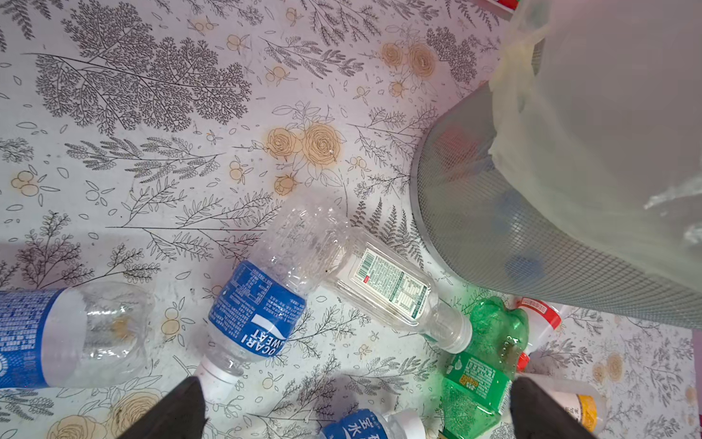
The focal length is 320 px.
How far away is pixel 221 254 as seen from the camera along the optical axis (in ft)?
0.941

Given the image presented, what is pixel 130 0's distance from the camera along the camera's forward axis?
0.276m

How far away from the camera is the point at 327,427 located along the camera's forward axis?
0.283m

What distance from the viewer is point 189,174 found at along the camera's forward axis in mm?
282

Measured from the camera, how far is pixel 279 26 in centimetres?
32.4

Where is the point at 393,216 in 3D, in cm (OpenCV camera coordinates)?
(4.8, -0.3, 35.7)

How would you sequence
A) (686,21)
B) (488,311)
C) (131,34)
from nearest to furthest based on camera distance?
(686,21) < (131,34) < (488,311)

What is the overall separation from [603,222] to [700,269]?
3.6 cm

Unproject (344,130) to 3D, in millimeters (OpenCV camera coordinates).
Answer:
(-6, -89, 342)

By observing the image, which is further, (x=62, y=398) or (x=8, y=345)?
(x=62, y=398)

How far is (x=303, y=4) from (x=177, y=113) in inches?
6.71

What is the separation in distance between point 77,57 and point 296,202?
0.201 m

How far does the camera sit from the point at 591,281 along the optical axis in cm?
21.6

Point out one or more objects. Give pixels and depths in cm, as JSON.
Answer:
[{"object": "Pocari bottle", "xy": [257, 307], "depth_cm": 23.1}, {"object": "bin", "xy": [485, 218], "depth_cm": 27.0}]

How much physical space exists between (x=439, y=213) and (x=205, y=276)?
224mm

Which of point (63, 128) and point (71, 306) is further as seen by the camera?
point (63, 128)

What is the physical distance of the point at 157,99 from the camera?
0.910 feet

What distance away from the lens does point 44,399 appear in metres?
0.236
